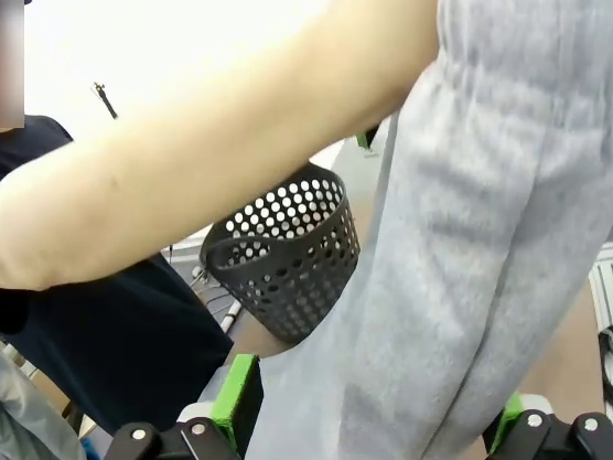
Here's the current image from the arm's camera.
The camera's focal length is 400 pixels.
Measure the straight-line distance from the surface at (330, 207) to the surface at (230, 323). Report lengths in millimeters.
1541 millimeters

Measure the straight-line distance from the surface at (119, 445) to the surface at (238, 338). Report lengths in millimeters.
635 millimeters

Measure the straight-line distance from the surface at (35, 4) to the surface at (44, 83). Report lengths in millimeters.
593 millimeters

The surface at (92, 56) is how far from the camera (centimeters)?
194.5 centimeters

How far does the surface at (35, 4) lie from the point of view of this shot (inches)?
69.7 inches

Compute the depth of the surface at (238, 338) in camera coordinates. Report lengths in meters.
0.694 meters

